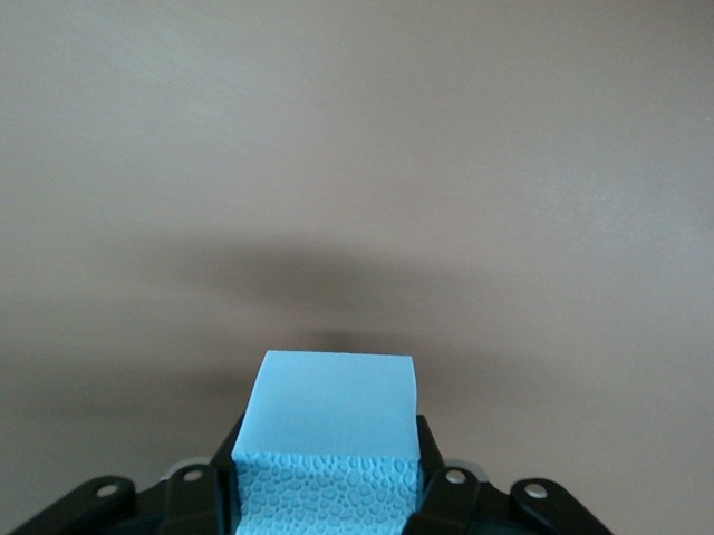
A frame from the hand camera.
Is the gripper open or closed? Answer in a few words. Closed on a block.
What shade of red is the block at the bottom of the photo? It's light blue, not red.
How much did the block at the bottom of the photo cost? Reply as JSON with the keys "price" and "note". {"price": null, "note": "The photo can't show what the block cost."}
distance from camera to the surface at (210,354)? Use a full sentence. The depth of the surface at (210,354) is 25.4cm.
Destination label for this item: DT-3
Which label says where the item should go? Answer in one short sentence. The item should go to DT-3.
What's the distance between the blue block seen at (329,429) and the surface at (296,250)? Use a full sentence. The direct distance between the blue block seen at (329,429) and the surface at (296,250) works out to 13.3cm.
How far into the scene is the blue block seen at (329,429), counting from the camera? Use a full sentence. From the viewpoint of this photo, the blue block seen at (329,429) is 13.5cm away.
